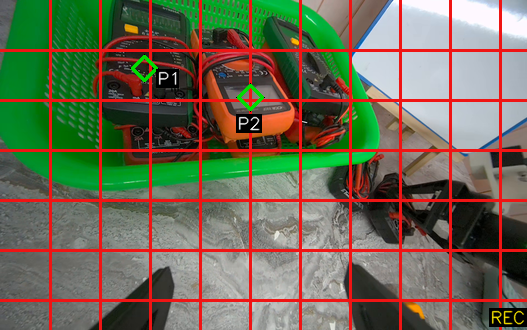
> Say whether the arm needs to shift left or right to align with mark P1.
left
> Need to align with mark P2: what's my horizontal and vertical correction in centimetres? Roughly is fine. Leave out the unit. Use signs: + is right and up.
[-1, +6]
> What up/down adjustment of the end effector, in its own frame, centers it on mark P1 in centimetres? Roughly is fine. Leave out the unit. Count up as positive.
+9
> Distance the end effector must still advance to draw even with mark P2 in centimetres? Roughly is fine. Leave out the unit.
14
